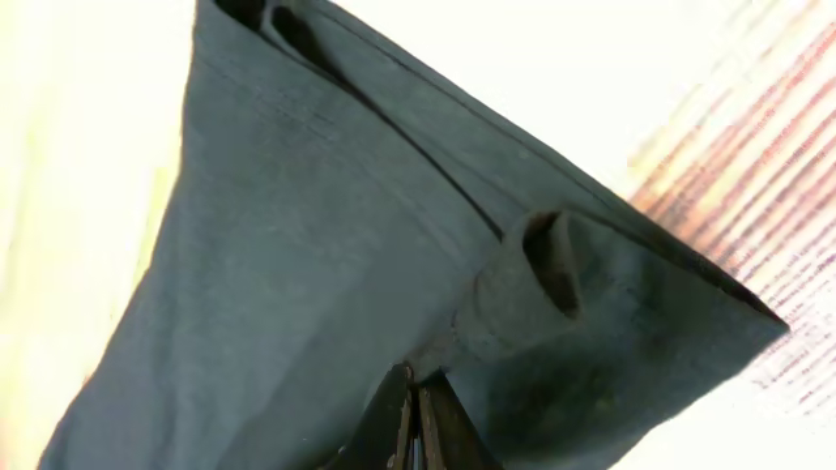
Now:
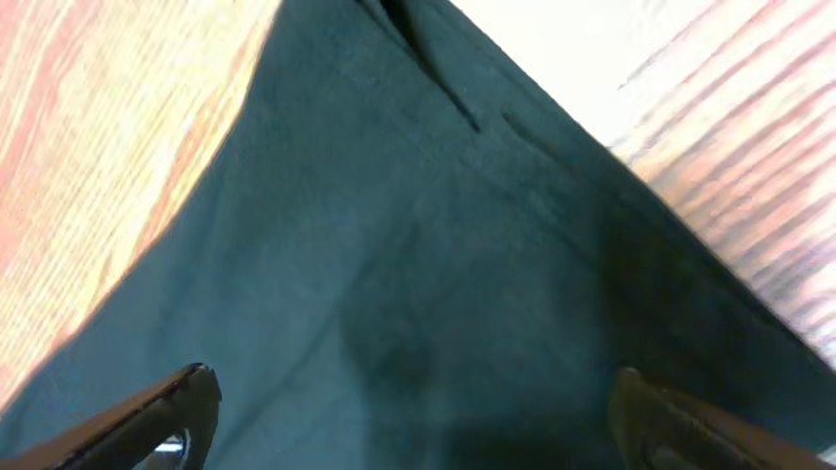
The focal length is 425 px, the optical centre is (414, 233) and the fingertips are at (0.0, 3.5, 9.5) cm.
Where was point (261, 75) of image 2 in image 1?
[189, 108]
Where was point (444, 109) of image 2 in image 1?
[352, 106]
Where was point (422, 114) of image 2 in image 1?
[334, 115]
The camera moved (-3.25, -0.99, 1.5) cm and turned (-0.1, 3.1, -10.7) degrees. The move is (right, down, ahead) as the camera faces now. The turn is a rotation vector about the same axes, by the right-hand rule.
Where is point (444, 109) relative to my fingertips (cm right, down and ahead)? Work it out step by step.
In image 1: (352, 106)
Lens distortion: small
Without the rotation = (352, 106) rotated by (0.1, -3.1, 10.7) degrees = (353, 93)
Parallax in x = 353 − 444 = -91 px
Pixels from centre = 353 − 414 = -61 px
Depth = (focal length × move right − pixels from centre × move ahead) / parallax = (425 × (-3.25) − (-61) × 1.5) / (-91) = (-1381.25 − (-91.5)) / (-91) = -1289.75 / (-91) = 14.2 cm
Right of the camera = (x − centre x) × depth / focal length = (444 − 414) × 14.2 / 425 = 1.0 cm
Down from the camera = (y − centre y) × depth / focal length = (109 − 233) × 14.2 / 425 = -4.1 cm
From the fingertips = (right, down, depth) − fingertips = (1.0, -4.1, 14.2) − (0.0, 3.5, 9.5) = (1.0, -7.6, 4.7) cm
Between the fingers? no
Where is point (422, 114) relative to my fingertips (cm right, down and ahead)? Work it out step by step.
In image 1: (334, 115)
Lens distortion: small
Without the rotation = (334, 115) rotated by (0.1, -3.1, 10.7) degrees = (334, 98)
Parallax in x = 334 − 422 = -88 px
Pixels from centre = 334 − 414 = -80 px
Depth = (focal length × move right − pixels from centre × move ahead) / parallax = (425 × (-3.25) − (-80) × 1.5) / (-88) = (-1381.25 − (-120)) / (-88) = -1261.25 / (-88) = 14.3 cm
Right of the camera = (x − centre x) × depth / focal length = (422 − 414) × 14.3 / 425 = 0.3 cm
Down from the camera = (y − centre y) × depth / focal length = (114 − 233) × 14.3 / 425 = -4.0 cm
From the fingertips = (right, down, depth) − fingertips = (0.3, -4.0, 14.3) − (0.0, 3.5, 9.5) = (0.3, -7.5, 4.8) cm
Between the fingers? no
